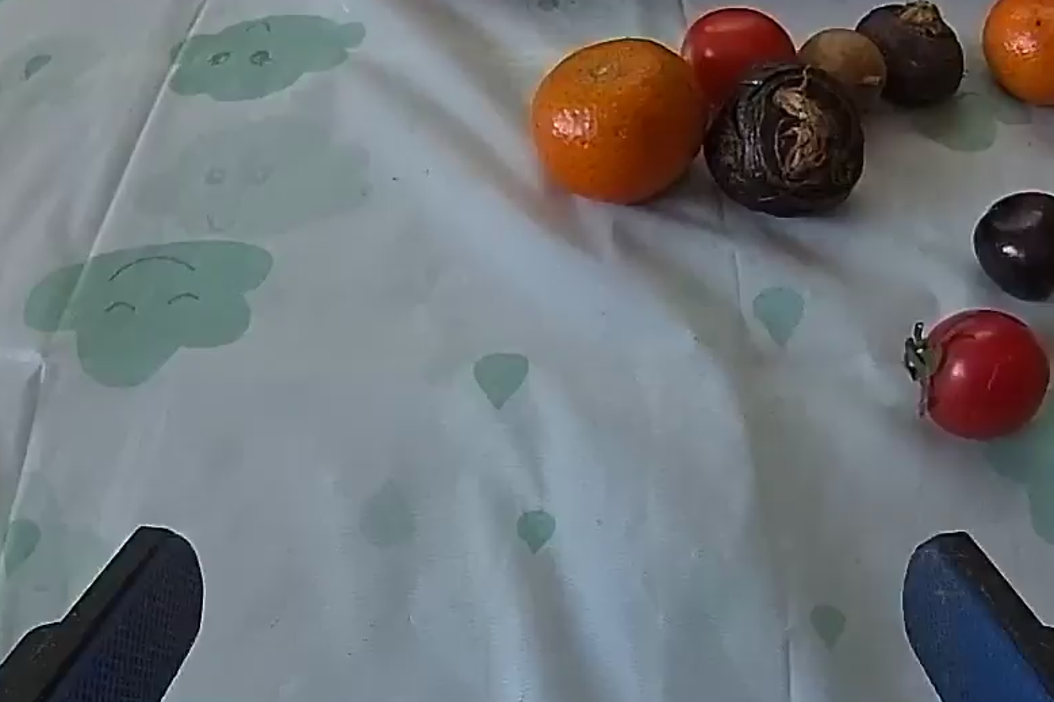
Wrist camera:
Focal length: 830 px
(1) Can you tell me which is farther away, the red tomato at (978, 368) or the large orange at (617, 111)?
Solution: The large orange.
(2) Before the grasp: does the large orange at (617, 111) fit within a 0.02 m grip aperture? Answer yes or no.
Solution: No.
